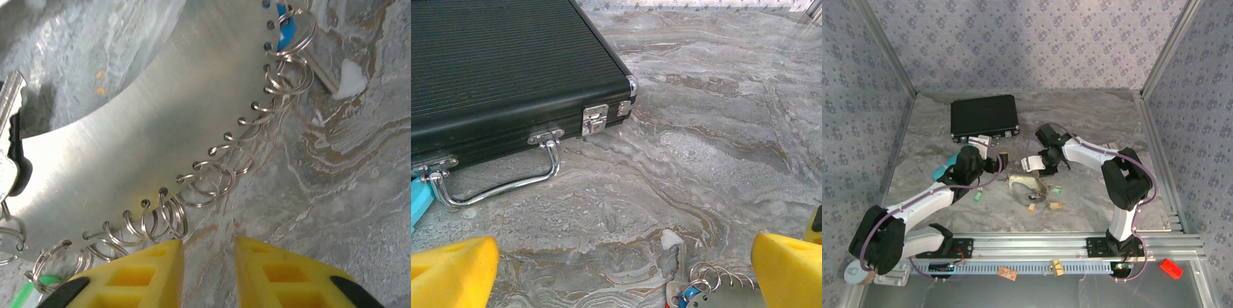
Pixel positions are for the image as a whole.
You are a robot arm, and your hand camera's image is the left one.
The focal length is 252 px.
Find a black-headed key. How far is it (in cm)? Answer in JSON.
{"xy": [13, 151], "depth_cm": 10.3}
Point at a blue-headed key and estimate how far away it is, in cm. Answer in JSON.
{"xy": [286, 28], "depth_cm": 11.7}
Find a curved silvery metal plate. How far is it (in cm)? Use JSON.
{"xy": [147, 109], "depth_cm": 11.0}
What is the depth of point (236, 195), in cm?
13.0
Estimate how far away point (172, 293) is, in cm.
7.2
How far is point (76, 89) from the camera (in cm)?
11.4
